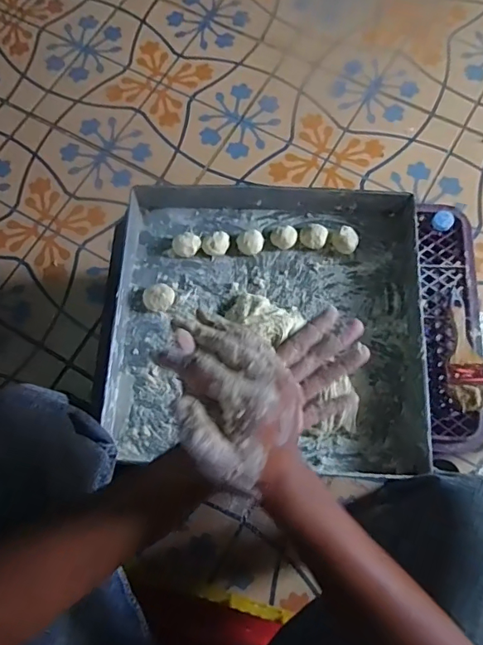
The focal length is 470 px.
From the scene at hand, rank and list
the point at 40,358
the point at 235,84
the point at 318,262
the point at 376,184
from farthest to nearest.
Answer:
1. the point at 235,84
2. the point at 376,184
3. the point at 40,358
4. the point at 318,262

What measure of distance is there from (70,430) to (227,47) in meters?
1.24

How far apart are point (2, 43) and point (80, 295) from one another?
800 millimetres

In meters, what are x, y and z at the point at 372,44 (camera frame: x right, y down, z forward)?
(0.319, -0.678, 1.222)

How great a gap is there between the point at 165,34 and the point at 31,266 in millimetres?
756

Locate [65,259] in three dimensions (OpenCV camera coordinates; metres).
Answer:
(-0.423, -0.148, 1.119)

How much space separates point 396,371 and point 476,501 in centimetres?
30.6

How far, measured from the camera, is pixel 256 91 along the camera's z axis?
129.2cm

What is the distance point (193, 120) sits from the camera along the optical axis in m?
1.25

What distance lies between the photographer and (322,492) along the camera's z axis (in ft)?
1.17

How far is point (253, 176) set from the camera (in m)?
1.20

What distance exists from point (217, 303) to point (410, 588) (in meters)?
0.51

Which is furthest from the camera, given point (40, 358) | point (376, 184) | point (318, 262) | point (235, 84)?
point (235, 84)

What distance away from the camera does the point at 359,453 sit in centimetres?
68.1

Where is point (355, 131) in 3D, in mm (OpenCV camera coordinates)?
(288, -480, 1242)

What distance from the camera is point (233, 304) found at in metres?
0.77

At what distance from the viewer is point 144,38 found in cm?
133.9

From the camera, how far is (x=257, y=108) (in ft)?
4.17

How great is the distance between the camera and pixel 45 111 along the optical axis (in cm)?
126.8

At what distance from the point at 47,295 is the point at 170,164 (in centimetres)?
44.3

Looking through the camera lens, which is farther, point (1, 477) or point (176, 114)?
point (176, 114)

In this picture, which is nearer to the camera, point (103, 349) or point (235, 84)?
point (103, 349)

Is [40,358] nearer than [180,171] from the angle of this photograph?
Yes
